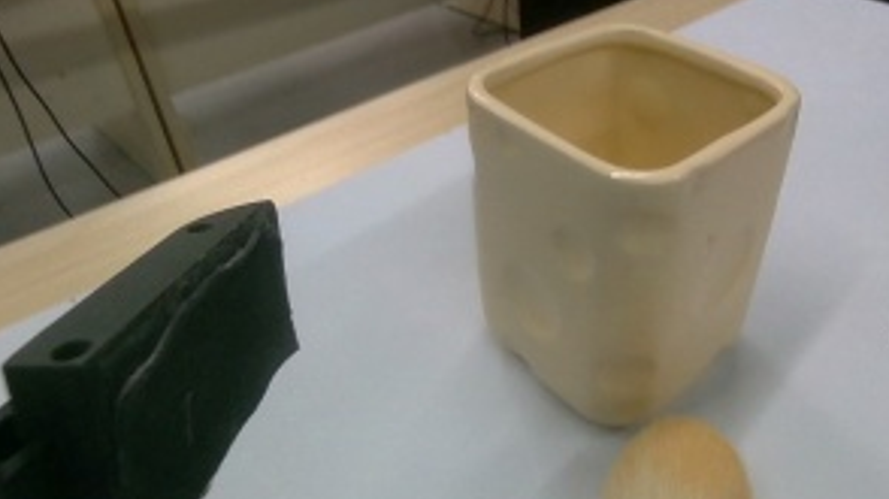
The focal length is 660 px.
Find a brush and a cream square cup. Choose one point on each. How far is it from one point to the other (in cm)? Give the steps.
Brush: at (675, 497), depth ~ 17.0 cm
Cream square cup: at (630, 128), depth ~ 25.4 cm
Gap across the image ~ 10.3 cm
Depth gap = 25.4 - 17.0 = 8.4 cm
Total distance = sqrt(gap across the image**2 + depth gap**2) = sqrt(10.3**2 + 8.4**2) = 13.3 cm
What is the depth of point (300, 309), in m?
0.273
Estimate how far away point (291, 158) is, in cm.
40.6
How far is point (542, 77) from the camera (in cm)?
22.4
